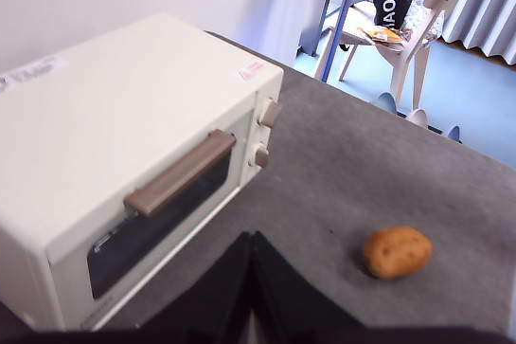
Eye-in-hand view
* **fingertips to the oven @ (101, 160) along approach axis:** 0.246 metres
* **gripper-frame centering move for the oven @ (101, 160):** Left 0.131 metres, down 0.061 metres
